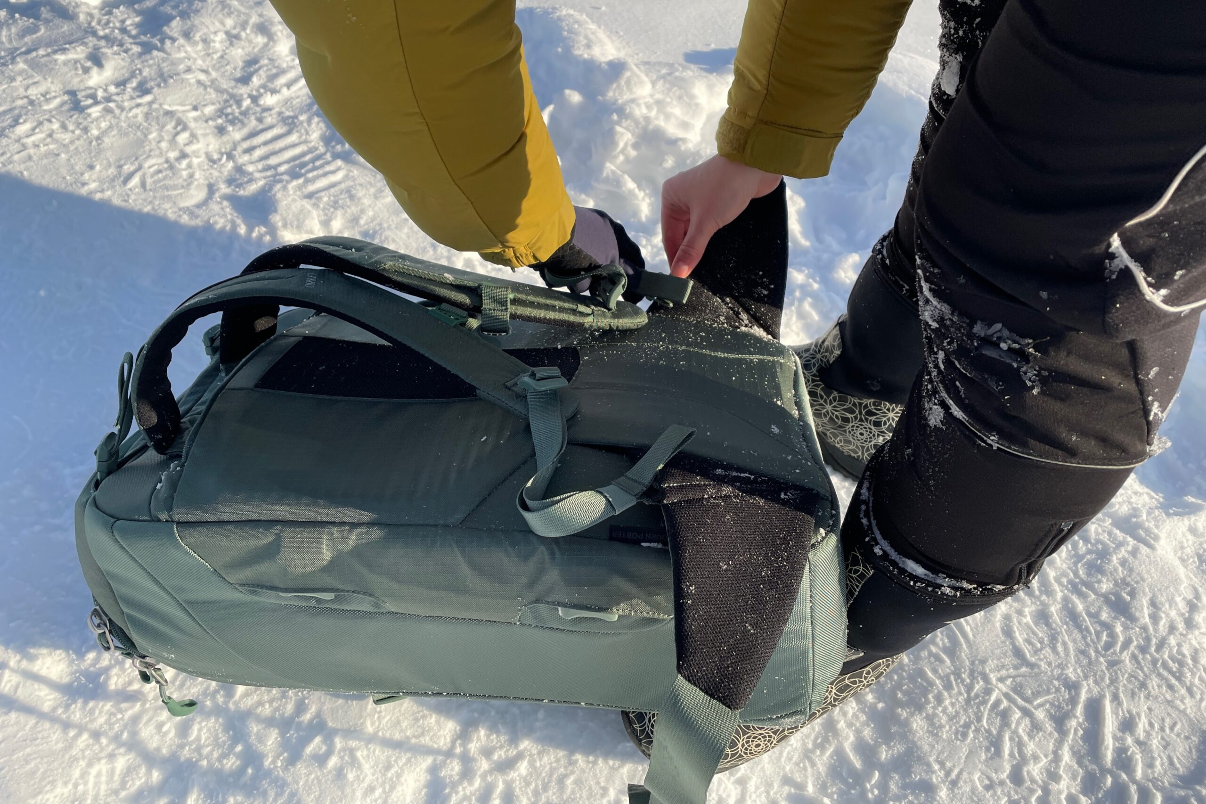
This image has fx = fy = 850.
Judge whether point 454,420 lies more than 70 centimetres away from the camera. no
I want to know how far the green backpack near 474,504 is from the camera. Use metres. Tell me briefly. The green backpack near 474,504 sits 0.49 metres from the camera.
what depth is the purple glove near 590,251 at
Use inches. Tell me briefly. The purple glove near 590,251 sits 26 inches from the camera.
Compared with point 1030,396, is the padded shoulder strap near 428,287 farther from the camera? yes
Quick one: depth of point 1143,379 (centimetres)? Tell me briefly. Point 1143,379 has a depth from the camera of 41 centimetres.
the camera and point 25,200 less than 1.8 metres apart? yes
